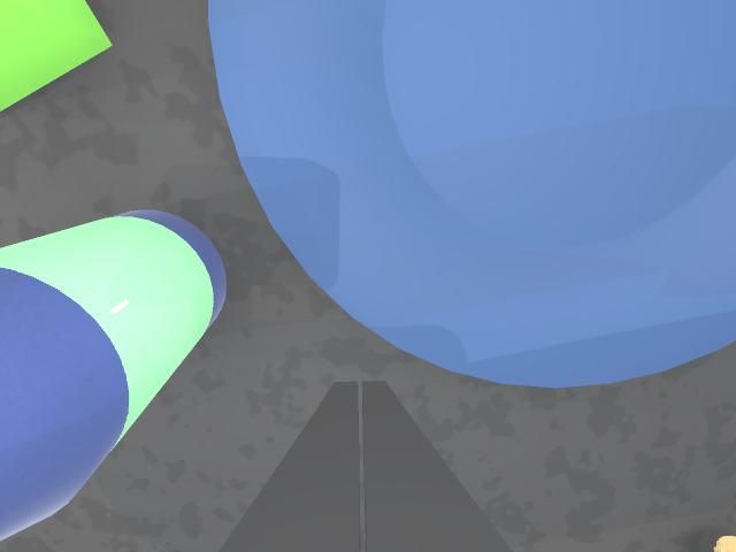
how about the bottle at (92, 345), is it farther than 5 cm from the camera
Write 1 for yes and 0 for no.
1
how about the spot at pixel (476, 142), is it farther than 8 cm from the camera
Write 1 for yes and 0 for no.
1
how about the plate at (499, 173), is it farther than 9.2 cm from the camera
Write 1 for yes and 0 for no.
1
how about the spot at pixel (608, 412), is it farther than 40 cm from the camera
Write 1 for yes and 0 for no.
0
